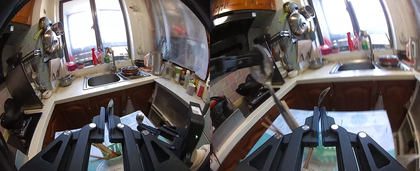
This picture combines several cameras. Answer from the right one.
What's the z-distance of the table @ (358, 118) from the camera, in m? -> 0.379 m
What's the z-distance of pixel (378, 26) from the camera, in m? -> 0.746 m
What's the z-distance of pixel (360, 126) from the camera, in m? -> 0.337 m
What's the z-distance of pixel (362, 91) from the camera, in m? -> 0.598 m
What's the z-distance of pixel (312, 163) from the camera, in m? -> 0.239 m
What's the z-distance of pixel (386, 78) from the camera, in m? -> 0.470 m
